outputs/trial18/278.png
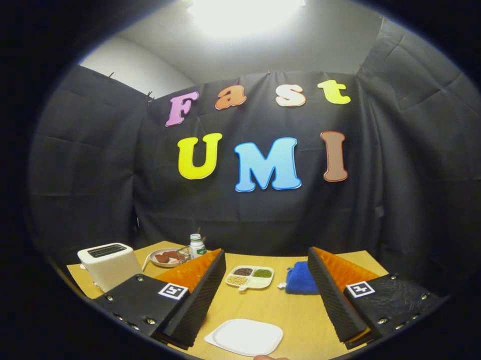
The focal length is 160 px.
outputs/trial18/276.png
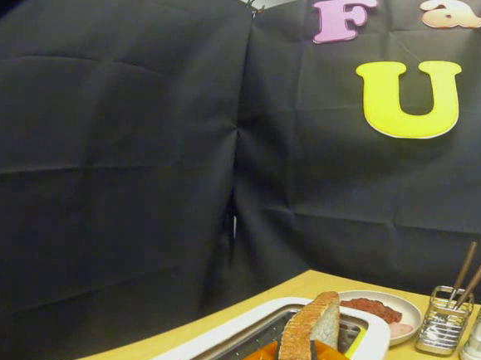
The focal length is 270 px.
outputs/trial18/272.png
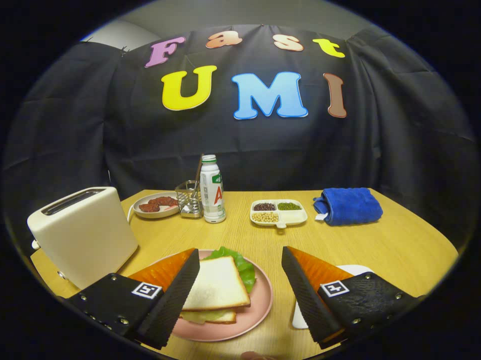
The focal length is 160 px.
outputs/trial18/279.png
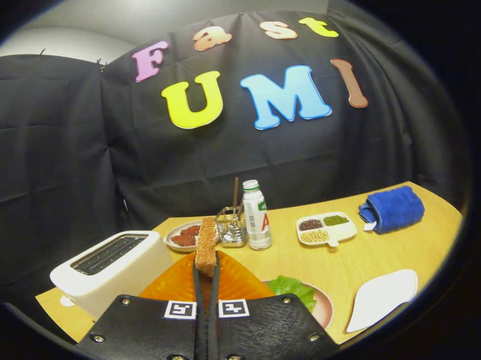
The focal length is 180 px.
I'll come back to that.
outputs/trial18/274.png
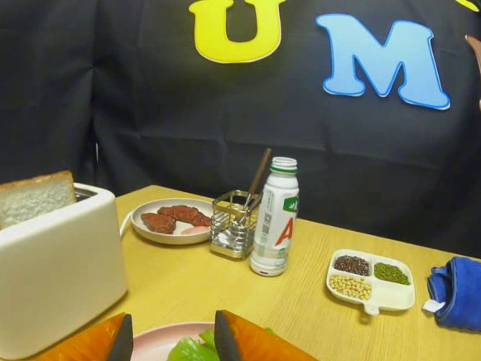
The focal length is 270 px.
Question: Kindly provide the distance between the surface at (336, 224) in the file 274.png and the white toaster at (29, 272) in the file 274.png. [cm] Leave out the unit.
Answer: 70.0

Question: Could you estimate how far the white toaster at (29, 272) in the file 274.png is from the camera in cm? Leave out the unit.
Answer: 17.3

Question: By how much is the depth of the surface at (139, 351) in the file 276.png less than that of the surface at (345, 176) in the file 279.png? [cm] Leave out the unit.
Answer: 31.4

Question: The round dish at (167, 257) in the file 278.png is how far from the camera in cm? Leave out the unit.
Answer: 63.8

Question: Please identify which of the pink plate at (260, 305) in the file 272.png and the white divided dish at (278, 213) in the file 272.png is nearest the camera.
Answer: pink plate

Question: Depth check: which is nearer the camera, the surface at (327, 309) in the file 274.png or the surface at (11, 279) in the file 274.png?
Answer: surface at (11, 279) in the file 274.png

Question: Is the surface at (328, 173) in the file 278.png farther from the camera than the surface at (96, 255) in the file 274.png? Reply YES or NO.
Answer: YES.

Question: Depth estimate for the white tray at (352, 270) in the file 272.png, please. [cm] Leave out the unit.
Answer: 19.9

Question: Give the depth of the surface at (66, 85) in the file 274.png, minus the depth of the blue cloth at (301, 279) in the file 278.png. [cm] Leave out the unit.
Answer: 46.2

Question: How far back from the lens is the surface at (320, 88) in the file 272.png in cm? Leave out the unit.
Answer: 62.9

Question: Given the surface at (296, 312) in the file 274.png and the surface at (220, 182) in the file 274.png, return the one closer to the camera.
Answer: surface at (296, 312) in the file 274.png

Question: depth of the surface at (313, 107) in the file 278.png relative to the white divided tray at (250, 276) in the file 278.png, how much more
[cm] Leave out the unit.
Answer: 30.7

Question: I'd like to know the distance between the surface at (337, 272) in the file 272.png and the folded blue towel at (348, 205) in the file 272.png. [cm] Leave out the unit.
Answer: 35.9

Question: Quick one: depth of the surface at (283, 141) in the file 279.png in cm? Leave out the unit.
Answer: 72.4

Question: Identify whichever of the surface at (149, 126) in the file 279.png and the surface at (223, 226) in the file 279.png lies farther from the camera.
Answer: surface at (149, 126) in the file 279.png

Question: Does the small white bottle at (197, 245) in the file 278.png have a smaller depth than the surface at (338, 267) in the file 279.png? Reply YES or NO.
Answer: NO.

